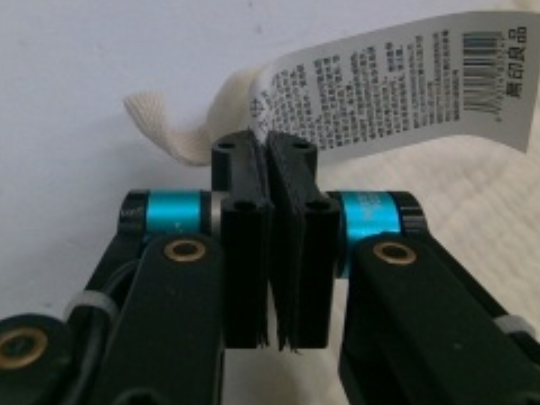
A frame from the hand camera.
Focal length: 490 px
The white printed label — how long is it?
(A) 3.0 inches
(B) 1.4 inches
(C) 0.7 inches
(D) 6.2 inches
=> A
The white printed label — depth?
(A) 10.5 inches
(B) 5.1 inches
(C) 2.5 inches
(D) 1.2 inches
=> B
